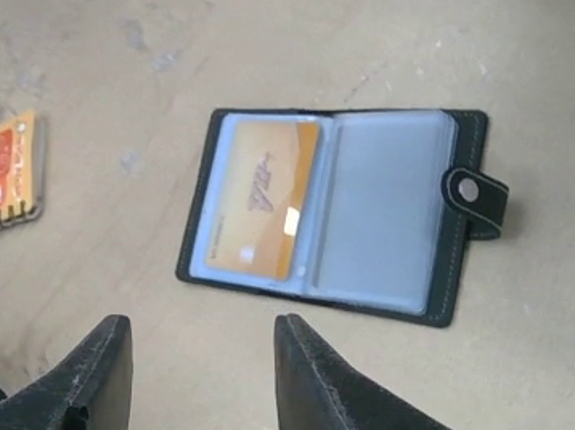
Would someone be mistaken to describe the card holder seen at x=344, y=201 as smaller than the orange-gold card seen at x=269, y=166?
Yes
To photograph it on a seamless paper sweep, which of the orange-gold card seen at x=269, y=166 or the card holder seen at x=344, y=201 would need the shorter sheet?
The orange-gold card
